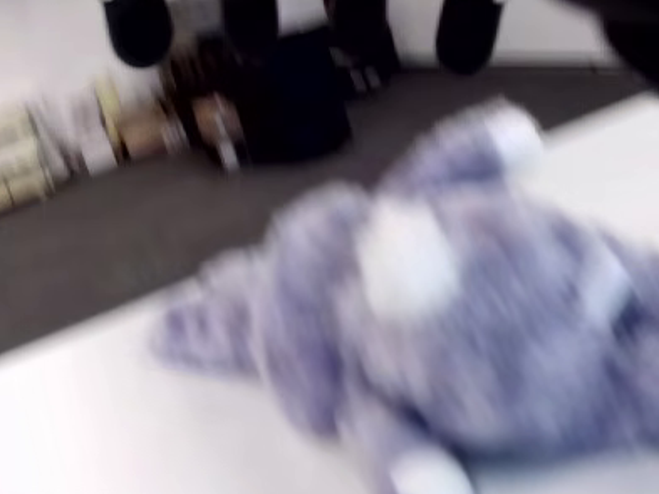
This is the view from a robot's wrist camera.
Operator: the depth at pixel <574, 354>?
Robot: 28.5 cm
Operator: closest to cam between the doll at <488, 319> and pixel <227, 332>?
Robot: the doll at <488, 319>
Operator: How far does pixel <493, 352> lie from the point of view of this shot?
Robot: 28.0 cm
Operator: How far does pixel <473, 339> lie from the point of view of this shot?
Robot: 28.0 cm
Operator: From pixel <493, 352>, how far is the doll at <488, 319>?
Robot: 1.4 cm
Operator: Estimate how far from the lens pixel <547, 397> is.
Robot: 28.5 cm
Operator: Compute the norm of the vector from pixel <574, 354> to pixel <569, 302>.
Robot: 2.3 cm
